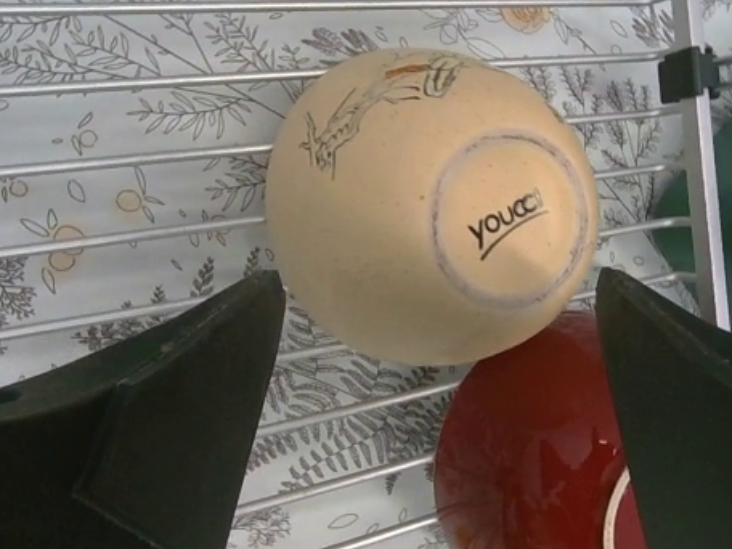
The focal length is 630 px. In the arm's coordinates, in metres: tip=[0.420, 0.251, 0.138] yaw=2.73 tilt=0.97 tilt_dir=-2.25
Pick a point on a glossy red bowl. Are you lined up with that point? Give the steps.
Glossy red bowl: pixel (533, 488)
Where the gripper would land, going straight down: (416, 278)
Gap right in the picture ≈ 0.044 m
Gap up in the picture ≈ -0.066 m
Picture right, in the arm's axes = (cos(yaw), sin(yaw)) = (cos(2.73), sin(2.73)) = (-0.916, 0.400)
Picture up, in the arm's axes = (-sin(yaw), cos(yaw)) = (-0.400, -0.916)
Move = gap right × picture right + gap up × picture up = 0.044 × (-0.916, 0.400) + (-0.066) × (-0.400, -0.916) = (-0.014, 0.078) m
Goal = tip + move = (0.420, 0.251) + (-0.014, 0.078) = (0.406, 0.329) m
Distance to move = √((-0.014)² + 0.078²) = 0.079 m
Lined up (within 0.02 m)? 0.079 ≥ 0.02, so no
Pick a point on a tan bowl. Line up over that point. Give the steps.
Tan bowl: pixel (434, 191)
Where the gripper would land, going straight down: (416, 278)
Gap right in the picture ≈ 0.003 m
Gap up in the picture ≈ 0.022 m
Picture right, in the arm's axes = (cos(yaw), sin(yaw)) = (cos(2.73), sin(2.73)) = (-0.916, 0.400)
Picture up, in the arm's axes = (-sin(yaw), cos(yaw)) = (-0.400, -0.916)
Move = gap right × picture right + gap up × picture up = 0.003 × (-0.916, 0.400) + 0.022 × (-0.400, -0.916) = (-0.012, -0.019) m
Goal = tip + move = (0.420, 0.251) + (-0.012, -0.019) = (0.408, 0.232) m
Distance to move = √((-0.012)² + (-0.019)²) = 0.022 m
Lined up before moving (within 0.02 m)? 0.022 ≥ 0.02, so no
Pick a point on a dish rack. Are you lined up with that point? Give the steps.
Dish rack: pixel (687, 68)
Where the gripper would land, going straight down: (416, 278)
Gap right in the picture ≈ 0.123 m
Gap up in the picture ≈ 0.076 m
Picture right, in the arm's axes = (cos(yaw), sin(yaw)) = (cos(2.73), sin(2.73)) = (-0.916, 0.400)
Picture up, in the arm's axes = (-sin(yaw), cos(yaw)) = (-0.400, -0.916)
Move = gap right × picture right + gap up × picture up = 0.123 × (-0.916, 0.400) + 0.076 × (-0.400, -0.916) = (-0.143, -0.020) m
Goal = tip + move = (0.420, 0.251) + (-0.143, -0.020) = (0.277, 0.231) m
Distance to move = √((-0.143)² + (-0.020)²) = 0.144 m
Lined up (within 0.02 m)? 0.144 ≥ 0.02, so no
